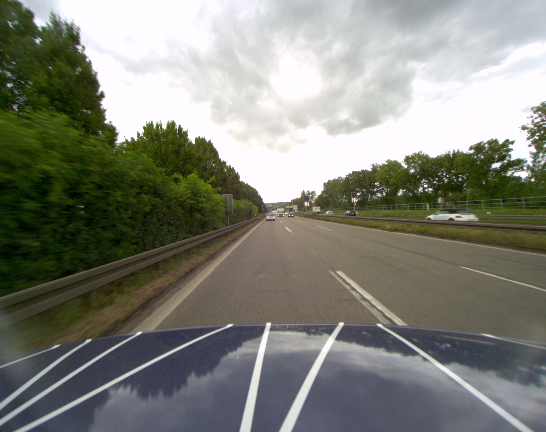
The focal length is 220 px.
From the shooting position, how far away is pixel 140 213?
5.08 m

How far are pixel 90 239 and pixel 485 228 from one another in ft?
45.7

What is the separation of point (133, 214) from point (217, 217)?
25.5ft

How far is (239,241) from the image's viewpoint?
1272 centimetres

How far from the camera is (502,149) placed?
27.1m

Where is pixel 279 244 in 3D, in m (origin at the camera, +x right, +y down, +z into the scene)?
(0.30, 1.47, 11.12)

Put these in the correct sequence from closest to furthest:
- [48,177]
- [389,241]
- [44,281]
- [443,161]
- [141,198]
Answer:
[48,177] < [44,281] < [141,198] < [389,241] < [443,161]

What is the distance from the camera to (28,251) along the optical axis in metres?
2.97

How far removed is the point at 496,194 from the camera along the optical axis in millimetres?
28802

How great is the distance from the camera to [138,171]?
217 inches

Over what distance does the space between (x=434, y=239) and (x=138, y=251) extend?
43.4 feet

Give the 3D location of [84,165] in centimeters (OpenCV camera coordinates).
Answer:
(-349, -93, 391)

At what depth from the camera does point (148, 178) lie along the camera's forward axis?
6007mm

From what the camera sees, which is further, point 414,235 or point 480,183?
point 480,183

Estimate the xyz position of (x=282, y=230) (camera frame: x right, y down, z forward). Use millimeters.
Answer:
(817, 1292, 19869)

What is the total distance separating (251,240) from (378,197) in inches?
2373

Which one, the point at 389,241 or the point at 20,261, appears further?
the point at 389,241

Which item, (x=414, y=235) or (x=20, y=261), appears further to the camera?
(x=414, y=235)

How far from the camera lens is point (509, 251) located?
7.89 m

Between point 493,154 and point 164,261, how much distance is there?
38.1 meters

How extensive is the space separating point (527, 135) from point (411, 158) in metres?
21.6

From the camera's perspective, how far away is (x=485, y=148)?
28.6 m

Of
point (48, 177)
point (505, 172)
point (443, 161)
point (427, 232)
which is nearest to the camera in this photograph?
point (48, 177)
